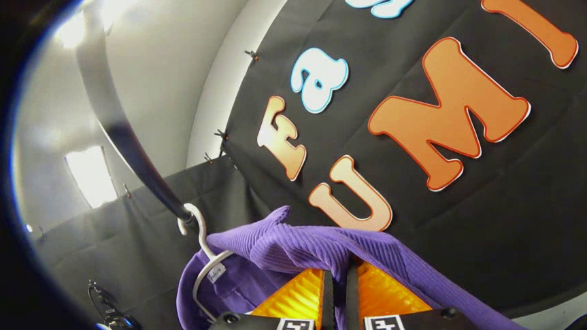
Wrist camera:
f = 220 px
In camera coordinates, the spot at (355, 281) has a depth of 9.9 cm.
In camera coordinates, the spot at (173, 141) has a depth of 202.5 cm.
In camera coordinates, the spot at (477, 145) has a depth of 40.3 cm.
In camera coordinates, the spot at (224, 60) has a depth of 131.5 cm.
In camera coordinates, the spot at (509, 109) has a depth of 31.3 cm.
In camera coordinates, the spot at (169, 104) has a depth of 167.9 cm.
